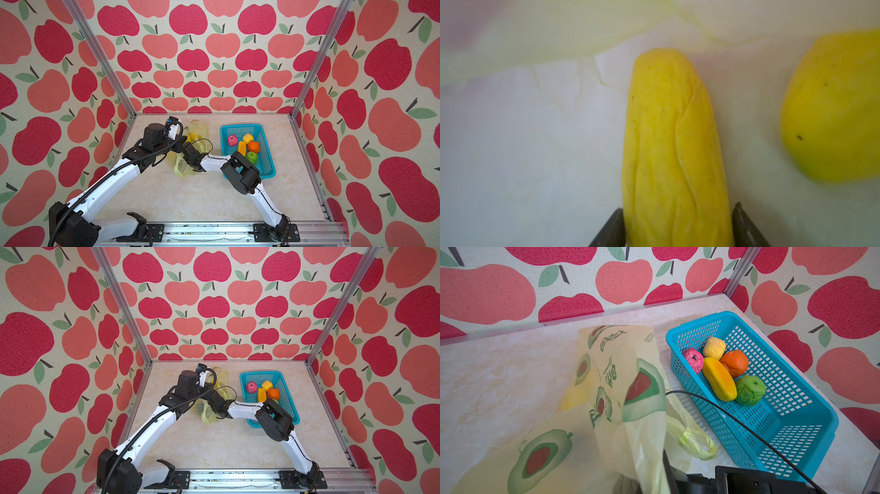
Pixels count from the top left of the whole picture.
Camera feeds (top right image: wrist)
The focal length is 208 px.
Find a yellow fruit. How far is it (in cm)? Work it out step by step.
Pixel: (667, 133)
Endpoints: (622, 179), (724, 168)
Size in the image = √((724 − 622)² + (179 − 168)²) = 103 px
Real size ≈ 4.5 cm
Distance = focal length × real size / size in the image = 208 × 4.5 / 103 = 9.1 cm
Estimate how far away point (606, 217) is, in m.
0.14
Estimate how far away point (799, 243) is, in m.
0.09
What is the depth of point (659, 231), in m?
0.08
